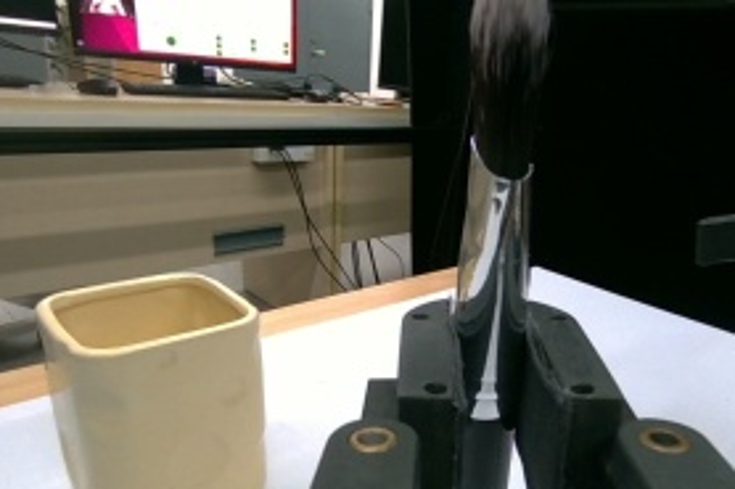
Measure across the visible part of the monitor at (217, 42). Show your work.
Actual span ≈ 60.2 cm
Endpoints: (75, 42), (294, 42)
Span in pixels = 294 - 75 = 219 px
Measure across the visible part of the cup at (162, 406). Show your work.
Actual span ≈ 9.1 cm
Endpoints: (58, 425), (264, 389)
Span in pixels = √((264 - 58)² + (425 - 389)²) = 209 px
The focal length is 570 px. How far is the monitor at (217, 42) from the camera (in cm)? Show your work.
Depth = focal length · actual span / span in pixels = 570 · 60.2 / 219 = 156.7 cm
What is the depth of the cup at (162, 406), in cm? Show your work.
Depth = focal length · actual span / span in pixels = 570 · 9.1 / 209 = 24.8 cm
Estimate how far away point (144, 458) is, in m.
0.241
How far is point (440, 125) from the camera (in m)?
1.551
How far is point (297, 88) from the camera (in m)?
1.794
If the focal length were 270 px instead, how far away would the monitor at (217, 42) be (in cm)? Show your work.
Depth = focal length · actual span / span in pixels = 270 · 60.2 / 219 = 74.2 cm
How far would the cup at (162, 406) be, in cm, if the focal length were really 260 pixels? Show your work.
Depth = focal length · actual span / span in pixels = 260 · 9.1 / 209 = 11.3 cm
